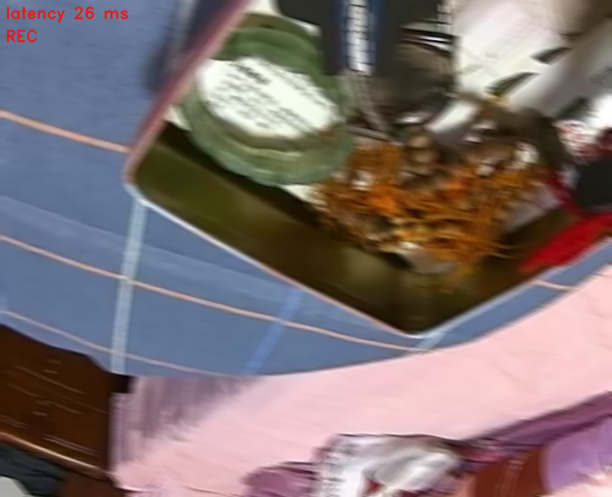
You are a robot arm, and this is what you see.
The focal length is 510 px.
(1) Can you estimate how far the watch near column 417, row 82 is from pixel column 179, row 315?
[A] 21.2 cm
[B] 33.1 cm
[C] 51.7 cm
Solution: A
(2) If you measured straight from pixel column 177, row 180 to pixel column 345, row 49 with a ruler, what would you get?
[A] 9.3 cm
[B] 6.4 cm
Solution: A
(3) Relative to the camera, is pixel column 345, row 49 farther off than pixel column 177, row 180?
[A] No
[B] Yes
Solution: A
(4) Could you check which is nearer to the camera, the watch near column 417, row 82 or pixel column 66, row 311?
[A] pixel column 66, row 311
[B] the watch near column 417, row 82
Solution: B
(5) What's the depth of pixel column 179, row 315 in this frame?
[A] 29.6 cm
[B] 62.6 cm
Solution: A
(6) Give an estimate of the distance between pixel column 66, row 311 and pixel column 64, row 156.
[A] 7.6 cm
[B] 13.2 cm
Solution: B
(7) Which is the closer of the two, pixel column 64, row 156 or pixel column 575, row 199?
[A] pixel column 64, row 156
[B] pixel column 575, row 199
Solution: B
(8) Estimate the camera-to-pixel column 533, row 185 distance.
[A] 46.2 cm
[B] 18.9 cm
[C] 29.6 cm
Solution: B
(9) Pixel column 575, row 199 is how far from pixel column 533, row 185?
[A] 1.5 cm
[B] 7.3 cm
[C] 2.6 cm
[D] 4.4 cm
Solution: D
